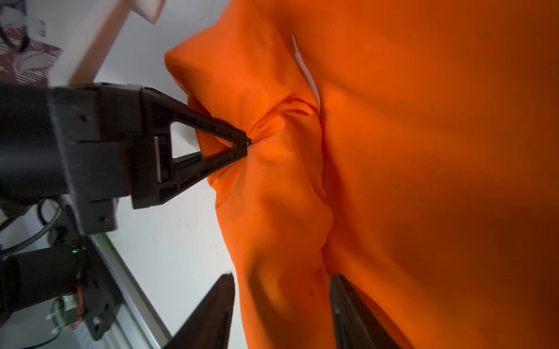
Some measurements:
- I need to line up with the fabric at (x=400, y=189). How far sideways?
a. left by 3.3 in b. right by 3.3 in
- b. right by 3.3 in
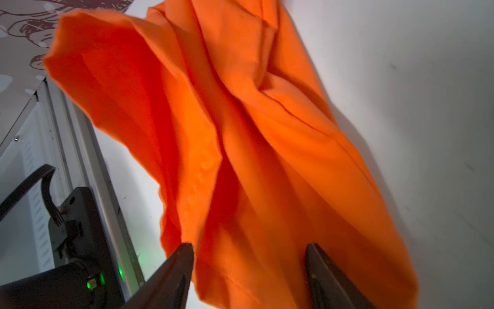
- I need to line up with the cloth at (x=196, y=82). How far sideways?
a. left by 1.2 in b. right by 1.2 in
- a. left by 1.2 in
